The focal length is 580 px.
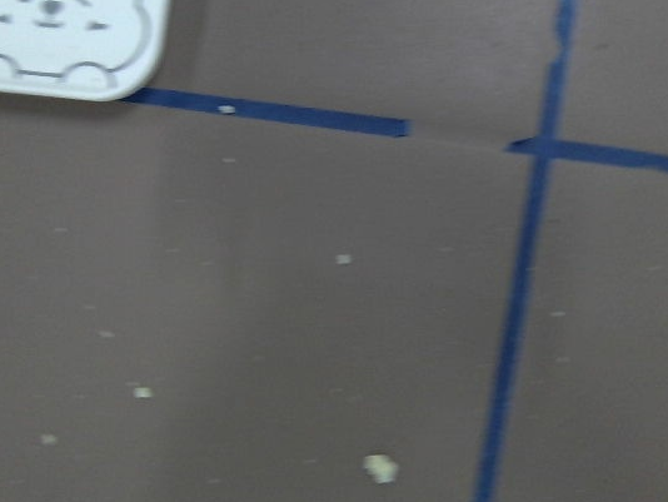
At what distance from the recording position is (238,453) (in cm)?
30.7

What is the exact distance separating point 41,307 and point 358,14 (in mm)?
234

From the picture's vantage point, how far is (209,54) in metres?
0.316

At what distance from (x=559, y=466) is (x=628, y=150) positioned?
6.69 inches

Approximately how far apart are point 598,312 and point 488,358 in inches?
2.47

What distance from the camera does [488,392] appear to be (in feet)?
0.997

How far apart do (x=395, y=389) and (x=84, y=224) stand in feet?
0.622

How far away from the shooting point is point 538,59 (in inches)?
12.16

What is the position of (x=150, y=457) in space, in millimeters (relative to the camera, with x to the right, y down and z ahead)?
(-97, 109, 308)

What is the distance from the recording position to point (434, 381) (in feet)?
1.001

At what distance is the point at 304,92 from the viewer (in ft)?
1.028

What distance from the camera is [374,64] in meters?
0.312

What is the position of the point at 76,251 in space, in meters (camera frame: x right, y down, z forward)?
(-0.139, 0.000, 0.314)

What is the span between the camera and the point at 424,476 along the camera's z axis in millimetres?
303

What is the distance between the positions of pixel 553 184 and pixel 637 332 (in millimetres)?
89

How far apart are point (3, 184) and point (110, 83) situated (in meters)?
0.082

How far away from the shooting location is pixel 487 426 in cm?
30.3

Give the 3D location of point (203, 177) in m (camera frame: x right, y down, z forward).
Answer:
(-0.071, -0.040, 0.313)
